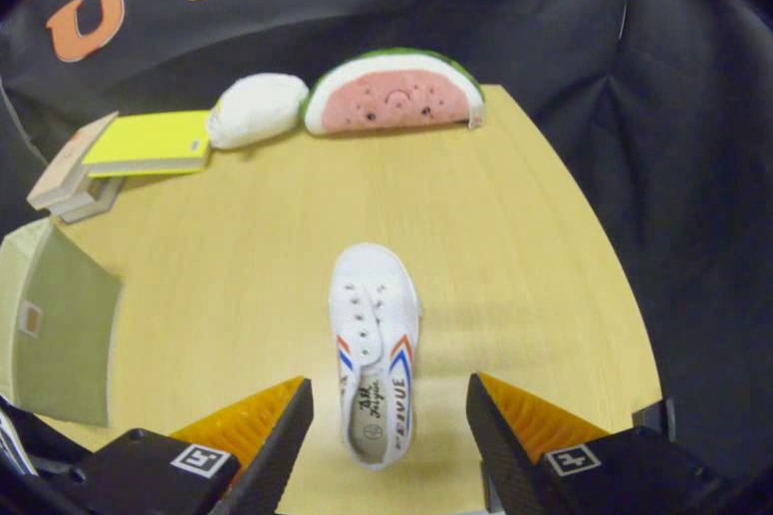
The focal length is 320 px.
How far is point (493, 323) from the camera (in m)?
0.285
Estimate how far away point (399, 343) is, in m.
0.238
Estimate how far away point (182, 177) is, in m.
0.469
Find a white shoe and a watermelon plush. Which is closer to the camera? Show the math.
White shoe: at (375, 354), depth ≈ 23.2 cm
Watermelon plush: at (393, 94), depth ≈ 41.7 cm
Depths: 23.2 < 41.7
Closer to the camera: white shoe
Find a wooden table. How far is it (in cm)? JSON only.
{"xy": [524, 283], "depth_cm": 30.6}
